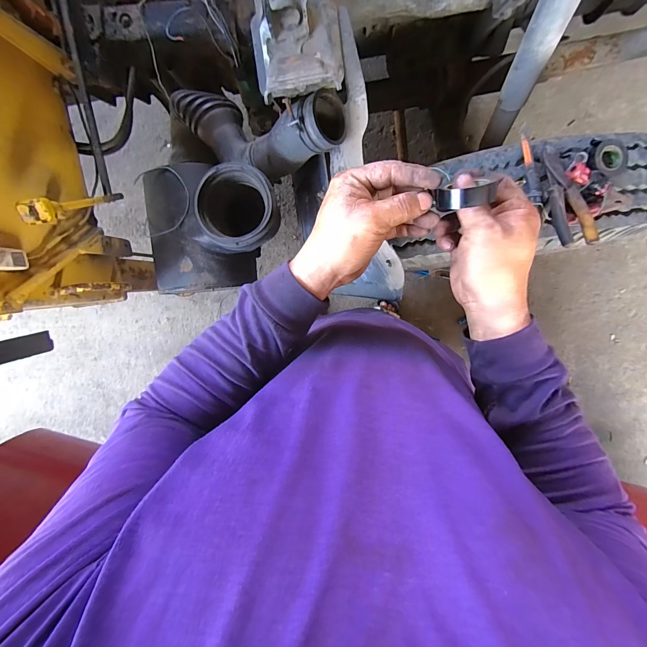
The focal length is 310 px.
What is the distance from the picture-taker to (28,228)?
496 mm

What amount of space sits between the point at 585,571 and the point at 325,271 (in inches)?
10.58

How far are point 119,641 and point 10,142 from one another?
0.68m

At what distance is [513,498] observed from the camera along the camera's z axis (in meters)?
0.21

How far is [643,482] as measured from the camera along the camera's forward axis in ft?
4.01

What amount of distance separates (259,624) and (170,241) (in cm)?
69.0

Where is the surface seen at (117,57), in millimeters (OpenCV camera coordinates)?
(-439, -568, 667)

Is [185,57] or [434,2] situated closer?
[434,2]

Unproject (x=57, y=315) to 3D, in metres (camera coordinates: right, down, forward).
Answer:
(-1.095, -0.034, 1.284)

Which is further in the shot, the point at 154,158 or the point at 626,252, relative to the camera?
the point at 154,158

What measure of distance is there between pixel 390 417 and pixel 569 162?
524 millimetres

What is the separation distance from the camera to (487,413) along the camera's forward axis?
32.3cm

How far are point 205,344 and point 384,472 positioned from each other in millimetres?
211

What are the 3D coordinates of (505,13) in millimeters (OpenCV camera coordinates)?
(324, -554, 557)

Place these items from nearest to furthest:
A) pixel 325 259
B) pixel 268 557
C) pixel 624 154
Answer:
pixel 268 557 → pixel 325 259 → pixel 624 154

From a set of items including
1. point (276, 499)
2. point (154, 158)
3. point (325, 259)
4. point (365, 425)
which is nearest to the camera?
point (276, 499)

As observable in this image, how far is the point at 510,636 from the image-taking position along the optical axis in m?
0.15

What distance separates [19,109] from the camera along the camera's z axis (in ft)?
1.68

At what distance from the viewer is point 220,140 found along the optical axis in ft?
2.11

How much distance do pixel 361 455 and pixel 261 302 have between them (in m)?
0.16

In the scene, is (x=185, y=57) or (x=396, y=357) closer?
(x=396, y=357)

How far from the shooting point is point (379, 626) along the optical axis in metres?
0.15

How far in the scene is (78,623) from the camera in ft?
0.46
